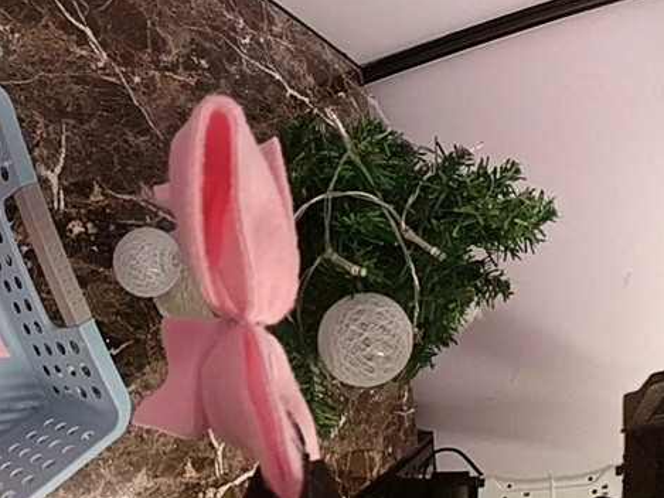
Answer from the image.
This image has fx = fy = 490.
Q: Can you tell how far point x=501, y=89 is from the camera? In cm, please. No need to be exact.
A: about 85 cm
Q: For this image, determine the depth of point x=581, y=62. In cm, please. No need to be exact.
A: about 77 cm
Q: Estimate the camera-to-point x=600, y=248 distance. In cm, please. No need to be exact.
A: about 74 cm
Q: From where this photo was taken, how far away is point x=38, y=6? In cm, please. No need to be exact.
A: about 31 cm
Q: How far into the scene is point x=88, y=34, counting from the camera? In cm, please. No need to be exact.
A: about 36 cm
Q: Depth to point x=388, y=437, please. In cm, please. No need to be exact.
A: about 71 cm
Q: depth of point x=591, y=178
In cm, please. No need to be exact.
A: about 76 cm
